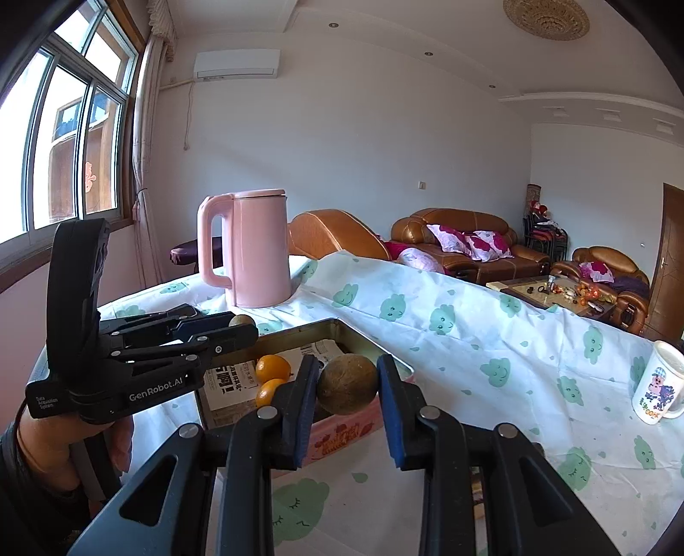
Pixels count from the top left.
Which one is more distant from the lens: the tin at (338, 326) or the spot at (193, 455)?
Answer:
The tin at (338, 326).
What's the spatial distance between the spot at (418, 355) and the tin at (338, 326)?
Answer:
11.7 centimeters.
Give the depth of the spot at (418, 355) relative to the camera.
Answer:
34.6 centimeters.
